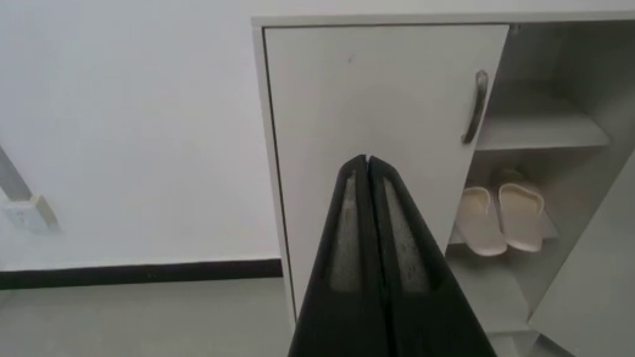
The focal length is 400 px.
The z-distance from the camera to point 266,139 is 0.45 meters.
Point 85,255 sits 1.02 meters from the camera.
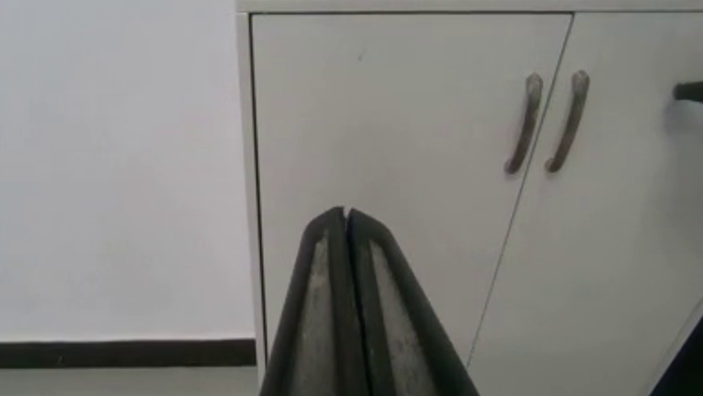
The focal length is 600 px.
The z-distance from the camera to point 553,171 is 0.57 meters.
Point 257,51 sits 0.47 meters from the camera.
